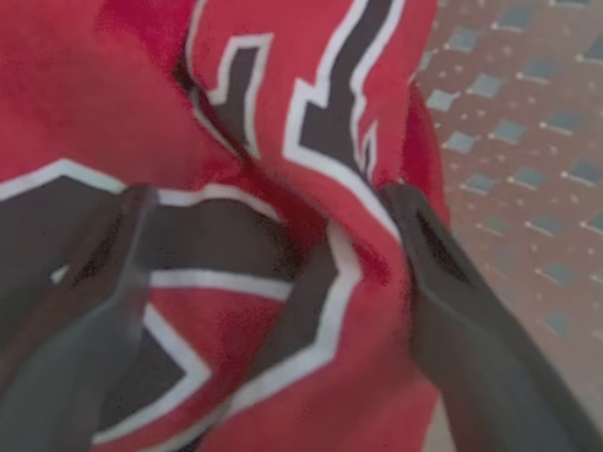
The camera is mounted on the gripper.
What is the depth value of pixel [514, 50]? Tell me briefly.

About 4.4 inches.

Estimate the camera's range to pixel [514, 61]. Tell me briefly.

Estimated at 4.5 inches.

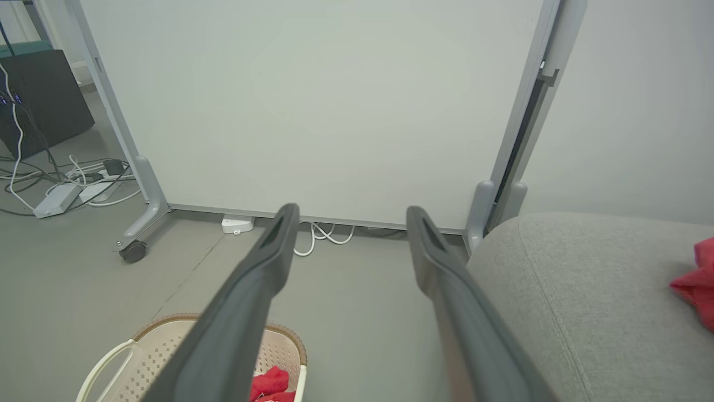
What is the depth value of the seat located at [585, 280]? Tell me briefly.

About 11.1 inches.

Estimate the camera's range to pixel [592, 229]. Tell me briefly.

Estimated at 13.7 inches.

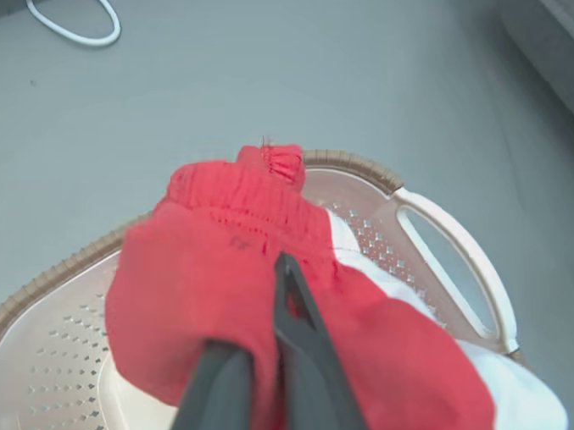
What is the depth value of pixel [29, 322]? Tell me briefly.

About 9.6 inches.

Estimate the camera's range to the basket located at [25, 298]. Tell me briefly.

Estimated at 9.1 inches.

